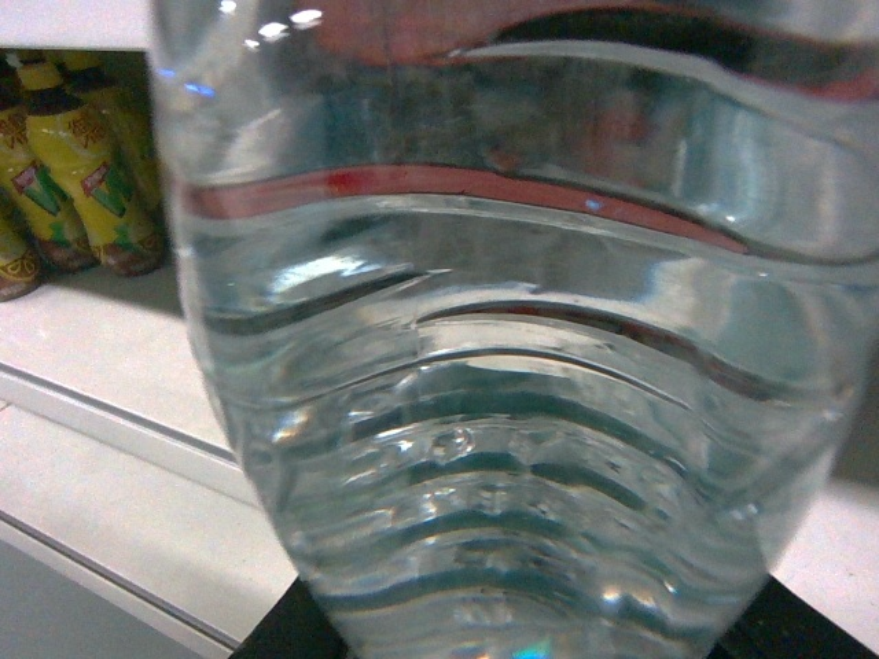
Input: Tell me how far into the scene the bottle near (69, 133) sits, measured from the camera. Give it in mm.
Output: 477 mm, roughly.
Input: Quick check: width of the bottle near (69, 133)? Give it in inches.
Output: Probably around 2.3 in.
